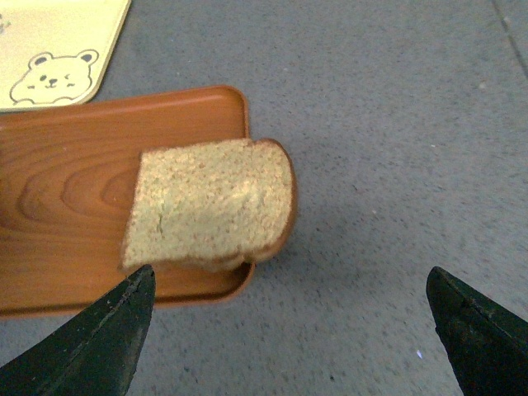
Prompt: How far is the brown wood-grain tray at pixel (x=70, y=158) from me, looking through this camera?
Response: 33.8 cm.

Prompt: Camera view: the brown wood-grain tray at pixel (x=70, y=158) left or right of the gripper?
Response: Left.

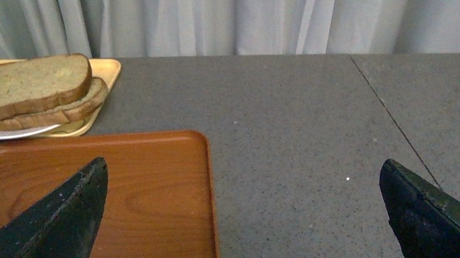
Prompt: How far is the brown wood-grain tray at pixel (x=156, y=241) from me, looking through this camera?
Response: 33.8 cm.

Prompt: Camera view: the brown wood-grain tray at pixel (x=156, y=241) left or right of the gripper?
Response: Left.

